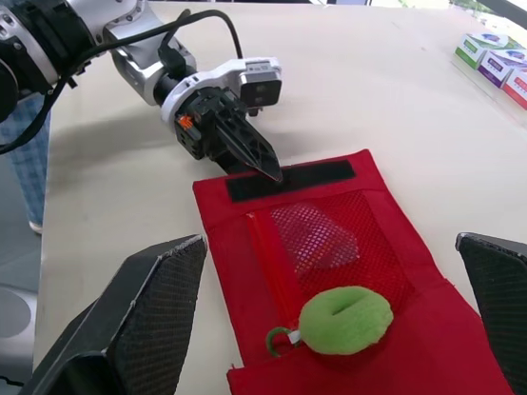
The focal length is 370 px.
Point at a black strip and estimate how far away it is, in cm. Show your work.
Location: (243, 188)
Opposite edges: (229, 191), (352, 168)
Size in the image = sqrt((352 - 229)^2 + (191 - 168)^2) = 125 px
Real size ≈ 12.8 cm
Depth = focal length * real size / size in the image = 370 * 12.8 / 125 = 37.9 cm
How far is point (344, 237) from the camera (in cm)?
32.6
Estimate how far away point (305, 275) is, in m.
0.30
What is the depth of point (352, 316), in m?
0.24
